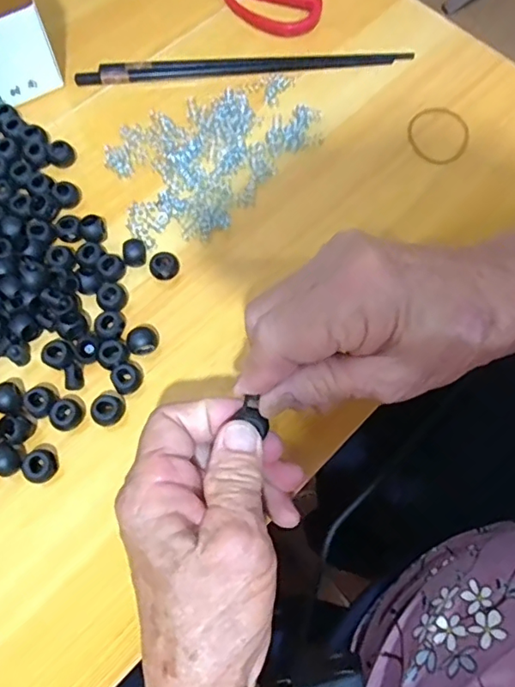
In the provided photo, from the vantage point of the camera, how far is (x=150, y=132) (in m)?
0.382

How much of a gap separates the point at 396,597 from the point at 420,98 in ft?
1.162

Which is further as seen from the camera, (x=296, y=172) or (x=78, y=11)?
(x=78, y=11)

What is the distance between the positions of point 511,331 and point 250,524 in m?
0.133

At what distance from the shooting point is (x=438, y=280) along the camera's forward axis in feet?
0.711

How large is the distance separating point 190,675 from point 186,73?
1.270 ft

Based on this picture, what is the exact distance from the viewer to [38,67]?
1.242ft

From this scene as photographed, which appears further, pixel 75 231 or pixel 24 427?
pixel 75 231

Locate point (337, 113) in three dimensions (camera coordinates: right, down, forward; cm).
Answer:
(5.9, -16.8, 39.5)

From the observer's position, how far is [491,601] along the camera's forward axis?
0.285 meters

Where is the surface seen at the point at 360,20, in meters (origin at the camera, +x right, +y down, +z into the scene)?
(0.083, -0.262, 0.437)

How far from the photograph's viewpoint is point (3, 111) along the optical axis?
378mm

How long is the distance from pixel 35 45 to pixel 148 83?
7.8cm

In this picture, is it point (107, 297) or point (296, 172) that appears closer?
point (107, 297)

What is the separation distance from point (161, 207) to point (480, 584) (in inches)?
11.73

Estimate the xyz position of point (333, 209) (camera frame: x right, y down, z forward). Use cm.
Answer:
(5.2, -9.1, 36.7)

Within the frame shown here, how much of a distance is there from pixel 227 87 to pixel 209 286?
160 mm

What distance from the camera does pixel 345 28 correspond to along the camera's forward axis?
0.437 m

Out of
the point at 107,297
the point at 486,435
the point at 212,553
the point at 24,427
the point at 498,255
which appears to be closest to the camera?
the point at 212,553

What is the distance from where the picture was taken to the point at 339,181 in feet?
1.233

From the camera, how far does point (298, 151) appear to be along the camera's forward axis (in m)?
0.383

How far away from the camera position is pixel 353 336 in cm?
21.0

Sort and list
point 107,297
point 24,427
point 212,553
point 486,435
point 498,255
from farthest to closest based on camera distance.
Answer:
point 486,435 > point 107,297 > point 24,427 > point 498,255 > point 212,553
